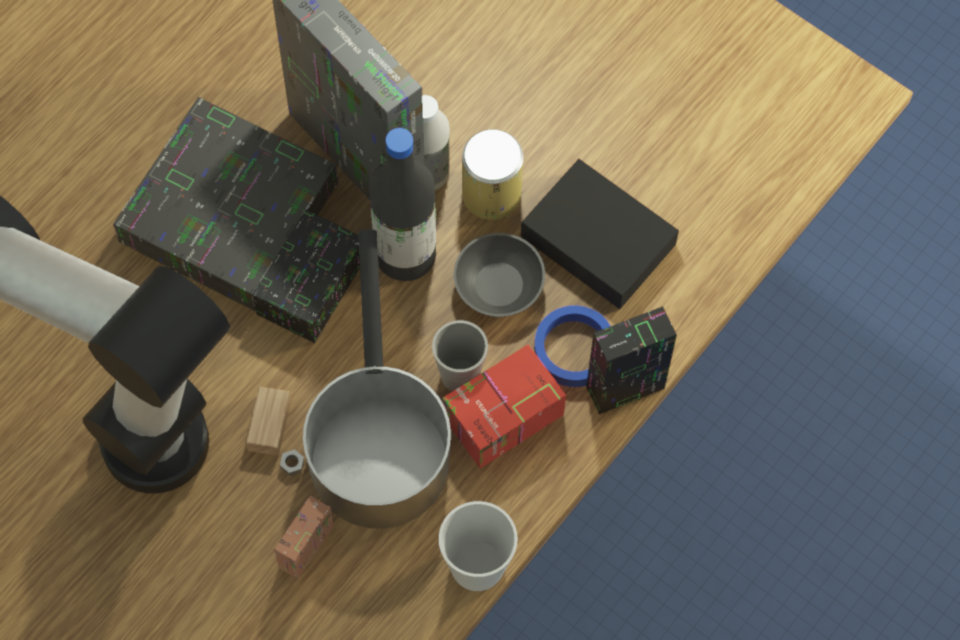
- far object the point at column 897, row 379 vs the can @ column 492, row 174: the point at column 897, row 379
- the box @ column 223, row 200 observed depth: 9 ft
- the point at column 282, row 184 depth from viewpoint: 9 ft
